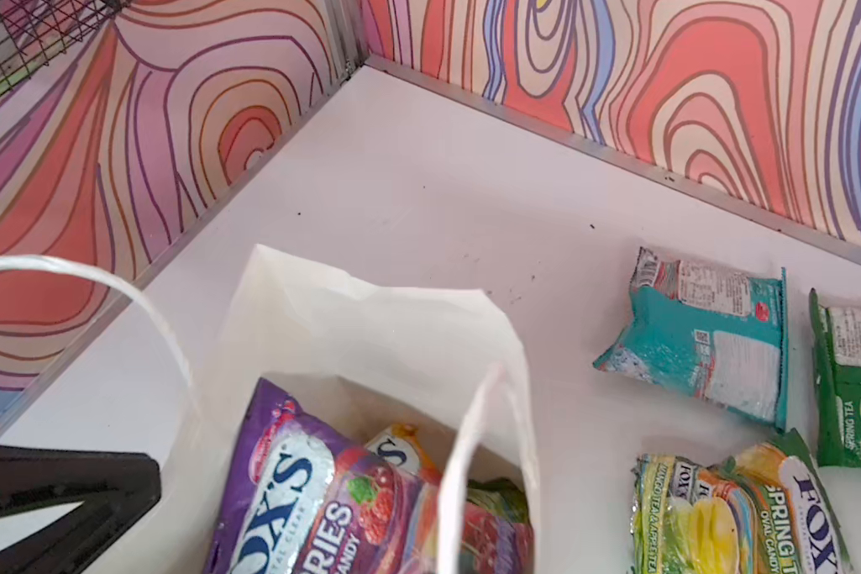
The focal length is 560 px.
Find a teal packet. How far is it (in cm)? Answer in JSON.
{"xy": [699, 341], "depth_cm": 45.7}
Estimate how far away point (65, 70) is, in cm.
49.7
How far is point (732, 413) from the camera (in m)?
0.46
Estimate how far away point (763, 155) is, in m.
0.56
